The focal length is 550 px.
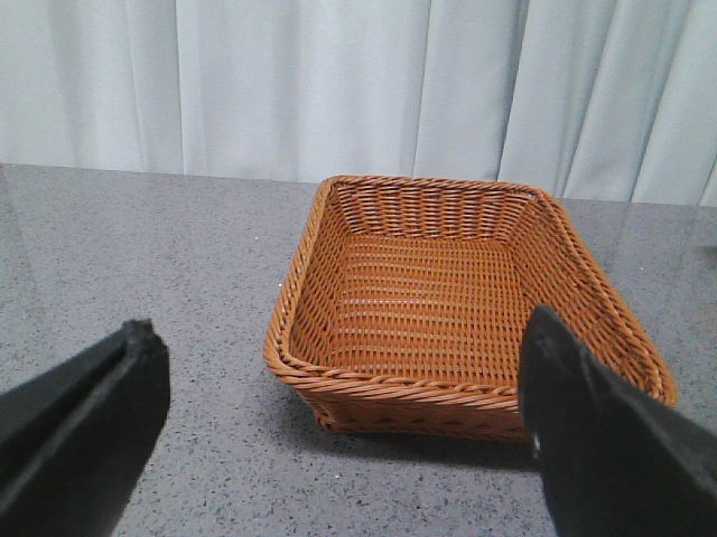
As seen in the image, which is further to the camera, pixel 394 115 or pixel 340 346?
pixel 394 115

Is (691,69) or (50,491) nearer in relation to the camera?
(50,491)

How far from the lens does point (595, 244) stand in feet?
2.09

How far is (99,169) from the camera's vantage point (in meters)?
0.77

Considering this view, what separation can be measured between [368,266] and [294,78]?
298 millimetres

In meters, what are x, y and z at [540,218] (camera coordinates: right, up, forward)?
(0.179, 0.025, 0.545)

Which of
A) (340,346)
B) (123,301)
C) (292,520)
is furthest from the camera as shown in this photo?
(123,301)

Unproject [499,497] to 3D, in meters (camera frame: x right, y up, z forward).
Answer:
(0.080, -0.146, 0.319)

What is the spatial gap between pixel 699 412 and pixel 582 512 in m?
0.38

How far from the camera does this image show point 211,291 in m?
0.50

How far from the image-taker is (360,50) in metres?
0.68

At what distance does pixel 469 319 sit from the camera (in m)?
0.46

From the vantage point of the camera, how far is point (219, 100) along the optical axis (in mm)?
709

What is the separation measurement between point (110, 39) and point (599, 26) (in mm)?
590

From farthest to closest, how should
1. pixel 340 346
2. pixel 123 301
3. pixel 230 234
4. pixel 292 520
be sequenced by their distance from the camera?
1. pixel 230 234
2. pixel 123 301
3. pixel 340 346
4. pixel 292 520

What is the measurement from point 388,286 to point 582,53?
1.307 feet

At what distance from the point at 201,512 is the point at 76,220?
16.78 inches

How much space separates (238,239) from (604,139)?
0.49m

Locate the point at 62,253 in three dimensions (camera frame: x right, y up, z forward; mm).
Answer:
(-295, -10, 550)

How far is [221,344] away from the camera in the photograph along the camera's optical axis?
43.3cm

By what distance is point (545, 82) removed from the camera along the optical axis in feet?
2.23

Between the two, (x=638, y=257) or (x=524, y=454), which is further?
(x=638, y=257)

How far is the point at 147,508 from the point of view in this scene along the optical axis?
302mm
